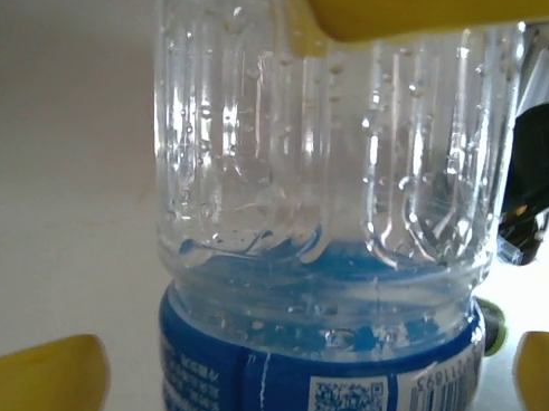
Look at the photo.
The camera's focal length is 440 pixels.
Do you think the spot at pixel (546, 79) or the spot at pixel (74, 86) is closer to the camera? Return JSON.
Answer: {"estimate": "spot at pixel (74, 86)"}
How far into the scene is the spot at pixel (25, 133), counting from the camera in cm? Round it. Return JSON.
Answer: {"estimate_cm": 32}
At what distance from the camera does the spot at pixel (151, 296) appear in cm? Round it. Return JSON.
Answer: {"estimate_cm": 33}
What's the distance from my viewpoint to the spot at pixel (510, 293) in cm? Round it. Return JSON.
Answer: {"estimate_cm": 46}
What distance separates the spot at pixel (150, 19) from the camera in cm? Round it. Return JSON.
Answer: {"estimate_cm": 38}
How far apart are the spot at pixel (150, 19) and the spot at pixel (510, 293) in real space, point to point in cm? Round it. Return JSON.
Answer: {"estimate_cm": 45}
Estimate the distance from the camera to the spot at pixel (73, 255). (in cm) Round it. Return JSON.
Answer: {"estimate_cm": 31}
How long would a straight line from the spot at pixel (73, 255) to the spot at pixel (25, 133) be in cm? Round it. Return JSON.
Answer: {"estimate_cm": 10}
